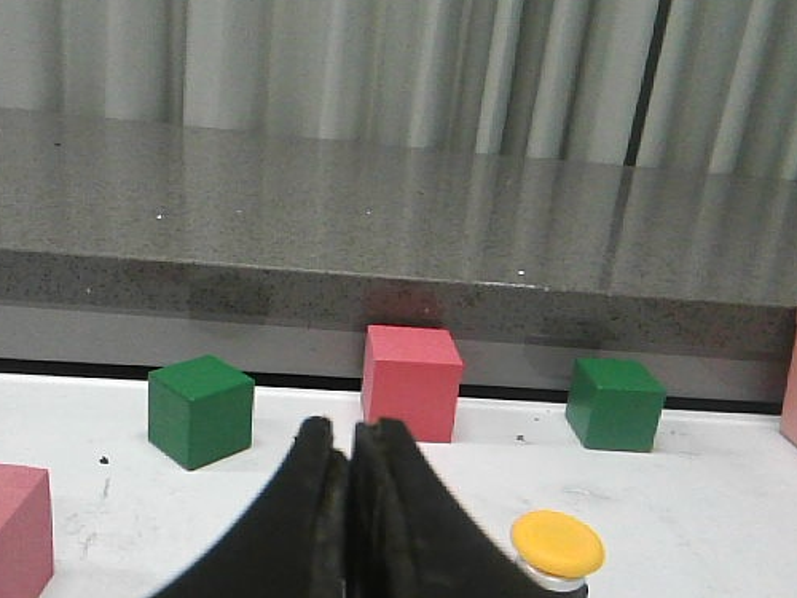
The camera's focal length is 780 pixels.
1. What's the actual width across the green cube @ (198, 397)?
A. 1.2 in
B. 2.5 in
B.
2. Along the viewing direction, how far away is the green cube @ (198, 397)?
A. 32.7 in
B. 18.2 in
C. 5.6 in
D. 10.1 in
B.
